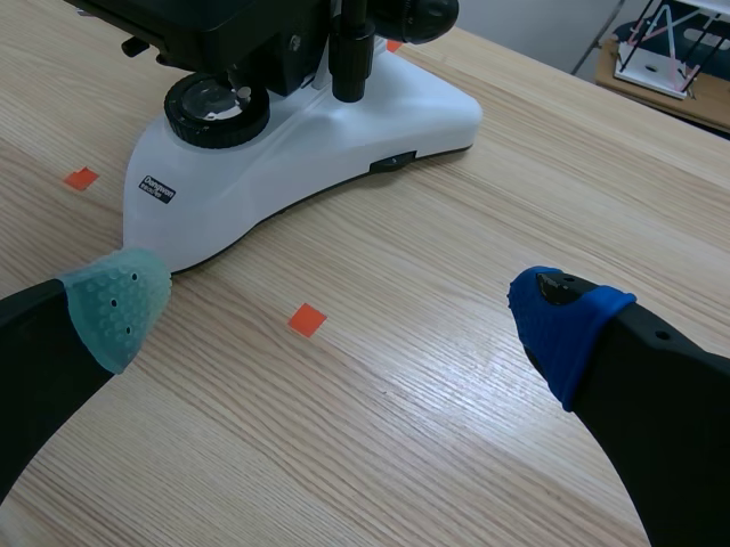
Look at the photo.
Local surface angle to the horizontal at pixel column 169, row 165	32°
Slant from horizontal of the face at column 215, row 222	78°
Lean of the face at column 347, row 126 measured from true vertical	62°
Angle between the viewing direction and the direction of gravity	32°
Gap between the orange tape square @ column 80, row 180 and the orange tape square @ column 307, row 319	7.6 inches
